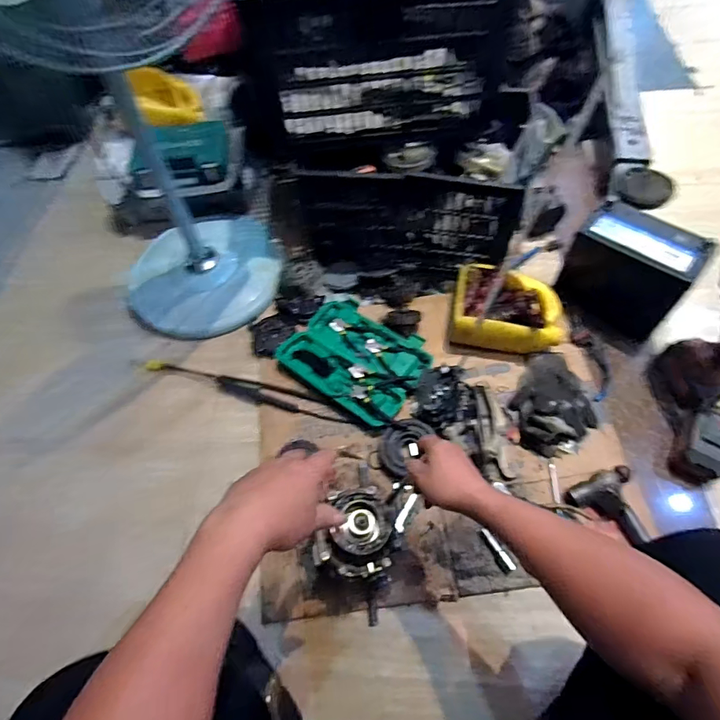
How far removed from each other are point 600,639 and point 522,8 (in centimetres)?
149.8

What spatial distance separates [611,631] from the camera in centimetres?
37.0

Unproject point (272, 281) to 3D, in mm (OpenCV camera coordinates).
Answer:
(-219, -198, 1133)

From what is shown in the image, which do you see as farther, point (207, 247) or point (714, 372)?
point (207, 247)

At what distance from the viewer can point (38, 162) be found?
63.46 inches

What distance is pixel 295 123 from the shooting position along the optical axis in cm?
92.1

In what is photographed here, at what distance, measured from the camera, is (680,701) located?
1.064ft

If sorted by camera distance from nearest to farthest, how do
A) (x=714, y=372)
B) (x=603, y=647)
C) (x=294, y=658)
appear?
(x=603, y=647) < (x=294, y=658) < (x=714, y=372)

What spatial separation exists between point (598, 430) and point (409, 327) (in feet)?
1.440

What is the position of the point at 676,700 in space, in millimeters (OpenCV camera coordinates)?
(228, 246, 327)

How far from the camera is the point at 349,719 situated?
0.685 metres

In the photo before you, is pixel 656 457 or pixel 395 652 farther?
pixel 656 457

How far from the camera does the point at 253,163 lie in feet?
4.453

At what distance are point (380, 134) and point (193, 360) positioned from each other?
64.3 cm

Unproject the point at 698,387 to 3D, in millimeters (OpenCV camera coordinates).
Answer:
(645, 53, 863)

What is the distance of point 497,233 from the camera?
0.977 metres

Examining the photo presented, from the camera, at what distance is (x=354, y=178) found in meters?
0.926

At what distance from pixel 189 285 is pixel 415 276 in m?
0.560

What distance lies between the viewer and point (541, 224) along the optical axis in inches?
45.23

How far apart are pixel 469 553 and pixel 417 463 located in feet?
1.051

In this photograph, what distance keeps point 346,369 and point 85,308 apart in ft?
2.419

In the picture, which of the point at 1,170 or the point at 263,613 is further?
the point at 1,170

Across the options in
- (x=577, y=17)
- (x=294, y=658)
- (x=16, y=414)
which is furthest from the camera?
(x=577, y=17)
